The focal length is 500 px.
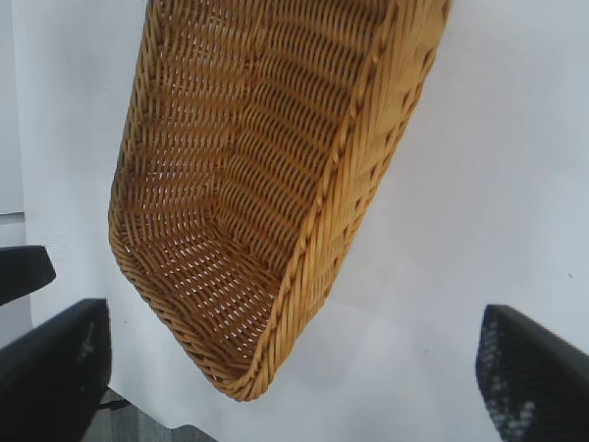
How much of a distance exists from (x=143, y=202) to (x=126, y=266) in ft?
0.154

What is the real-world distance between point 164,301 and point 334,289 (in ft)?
0.386

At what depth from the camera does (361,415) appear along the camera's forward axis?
1.111 ft

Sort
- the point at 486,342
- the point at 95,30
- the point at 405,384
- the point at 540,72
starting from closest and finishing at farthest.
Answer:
the point at 486,342 → the point at 540,72 → the point at 405,384 → the point at 95,30

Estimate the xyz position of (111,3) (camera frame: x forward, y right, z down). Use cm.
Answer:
(47.5, -17.6, -21.0)

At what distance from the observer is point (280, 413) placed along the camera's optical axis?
1.297ft

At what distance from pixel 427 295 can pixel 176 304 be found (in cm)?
16.7

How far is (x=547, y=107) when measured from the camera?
0.769 ft

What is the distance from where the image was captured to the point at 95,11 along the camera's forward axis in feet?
1.624

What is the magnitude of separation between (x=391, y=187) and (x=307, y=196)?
6.5 cm

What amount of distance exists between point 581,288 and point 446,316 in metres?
0.072

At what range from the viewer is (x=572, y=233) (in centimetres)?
23.7

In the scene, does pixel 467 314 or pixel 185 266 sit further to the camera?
pixel 185 266

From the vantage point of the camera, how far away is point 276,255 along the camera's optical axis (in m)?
0.363

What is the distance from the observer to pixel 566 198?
9.33 inches

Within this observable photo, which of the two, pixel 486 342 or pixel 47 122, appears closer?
pixel 486 342

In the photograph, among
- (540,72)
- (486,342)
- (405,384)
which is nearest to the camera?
(486,342)

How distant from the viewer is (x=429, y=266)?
0.939 feet

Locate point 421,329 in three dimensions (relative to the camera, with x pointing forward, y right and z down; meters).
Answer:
(0.297, 0.076, 0.065)

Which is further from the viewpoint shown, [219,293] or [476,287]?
[219,293]

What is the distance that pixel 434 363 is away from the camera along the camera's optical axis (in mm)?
295

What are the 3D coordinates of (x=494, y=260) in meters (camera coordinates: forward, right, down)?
(0.262, 0.105, 0.021)

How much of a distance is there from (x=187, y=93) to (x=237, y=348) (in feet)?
0.579
